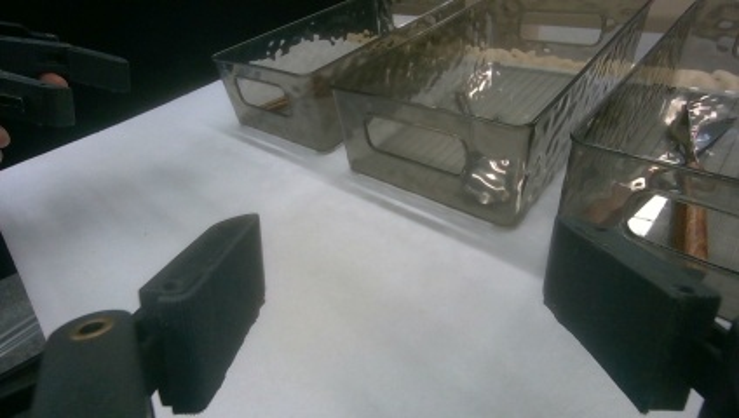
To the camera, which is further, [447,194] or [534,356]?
[447,194]

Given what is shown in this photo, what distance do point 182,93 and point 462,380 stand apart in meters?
0.59

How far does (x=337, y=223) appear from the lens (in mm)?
278

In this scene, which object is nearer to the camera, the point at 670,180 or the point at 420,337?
the point at 670,180

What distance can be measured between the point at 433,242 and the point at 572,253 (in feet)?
0.55

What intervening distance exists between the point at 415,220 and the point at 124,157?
0.34m

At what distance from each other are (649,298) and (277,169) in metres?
0.32

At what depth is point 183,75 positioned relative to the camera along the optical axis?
1.920 feet

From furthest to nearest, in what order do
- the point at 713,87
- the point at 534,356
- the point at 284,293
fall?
the point at 713,87, the point at 284,293, the point at 534,356

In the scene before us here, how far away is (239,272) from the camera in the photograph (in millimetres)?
79

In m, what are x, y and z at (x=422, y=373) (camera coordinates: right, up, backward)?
(0.026, -0.081, -0.186)

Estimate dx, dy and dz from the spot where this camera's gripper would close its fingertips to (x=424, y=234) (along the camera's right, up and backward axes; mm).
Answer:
(29, -11, -145)

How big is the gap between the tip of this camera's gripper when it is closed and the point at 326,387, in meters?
0.12

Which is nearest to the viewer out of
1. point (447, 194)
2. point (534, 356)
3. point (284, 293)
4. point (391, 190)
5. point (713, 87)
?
point (534, 356)

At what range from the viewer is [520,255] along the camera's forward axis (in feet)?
0.76

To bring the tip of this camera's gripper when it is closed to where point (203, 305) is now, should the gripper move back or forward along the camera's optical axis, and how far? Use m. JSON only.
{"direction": "back", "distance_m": 0.047}

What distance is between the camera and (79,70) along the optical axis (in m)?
0.28

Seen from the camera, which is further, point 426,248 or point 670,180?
point 426,248

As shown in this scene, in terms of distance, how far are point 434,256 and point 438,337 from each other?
0.06 metres

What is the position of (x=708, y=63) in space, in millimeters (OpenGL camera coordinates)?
(297, 127, -330)

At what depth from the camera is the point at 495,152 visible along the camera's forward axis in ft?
0.71

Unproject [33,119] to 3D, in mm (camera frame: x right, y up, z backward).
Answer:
(-193, 52, -217)

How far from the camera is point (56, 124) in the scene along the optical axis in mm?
222

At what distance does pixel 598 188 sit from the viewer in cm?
18.7

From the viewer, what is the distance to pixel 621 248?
7.5 cm

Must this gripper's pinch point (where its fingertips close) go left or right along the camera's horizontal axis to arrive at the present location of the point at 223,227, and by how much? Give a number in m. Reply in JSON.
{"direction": "left", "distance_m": 0.041}

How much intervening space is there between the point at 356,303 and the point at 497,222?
10.5 cm
